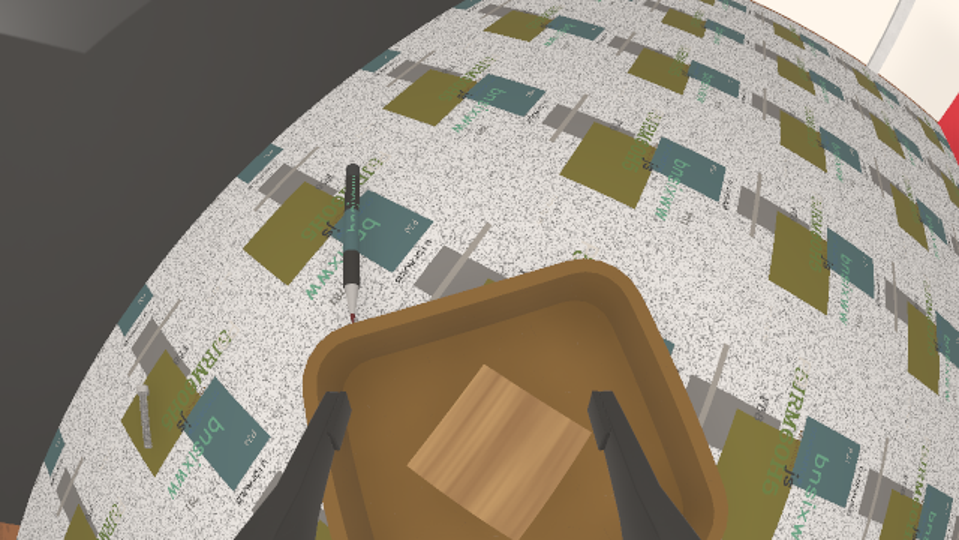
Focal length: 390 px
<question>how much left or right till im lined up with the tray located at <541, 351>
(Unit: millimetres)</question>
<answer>35 millimetres right.</answer>
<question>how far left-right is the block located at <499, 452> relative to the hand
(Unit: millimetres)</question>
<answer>10 millimetres right.</answer>
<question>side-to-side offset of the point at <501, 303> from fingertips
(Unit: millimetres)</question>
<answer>14 millimetres right.</answer>
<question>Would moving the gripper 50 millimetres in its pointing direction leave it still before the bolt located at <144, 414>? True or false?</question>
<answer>False.</answer>
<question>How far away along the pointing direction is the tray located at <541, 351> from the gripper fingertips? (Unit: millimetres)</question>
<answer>~77 millimetres.</answer>
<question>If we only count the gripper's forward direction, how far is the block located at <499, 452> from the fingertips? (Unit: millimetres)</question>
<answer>~8 millimetres.</answer>
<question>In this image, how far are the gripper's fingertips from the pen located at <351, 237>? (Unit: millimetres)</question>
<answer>~154 millimetres.</answer>
